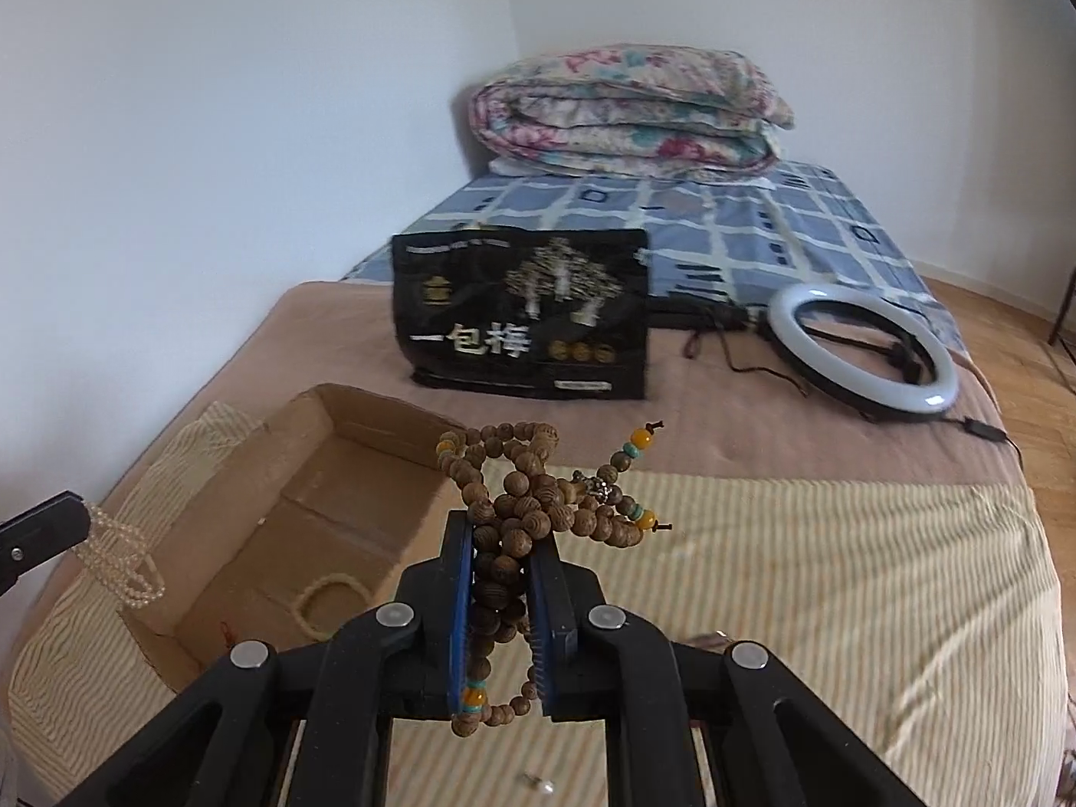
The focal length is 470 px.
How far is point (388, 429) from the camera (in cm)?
38.1
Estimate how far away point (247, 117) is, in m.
0.509
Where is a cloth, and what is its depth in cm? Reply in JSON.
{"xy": [611, 109], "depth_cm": 89.2}
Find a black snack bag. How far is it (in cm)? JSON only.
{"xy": [506, 310], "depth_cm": 41.5}
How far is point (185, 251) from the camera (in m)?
0.486
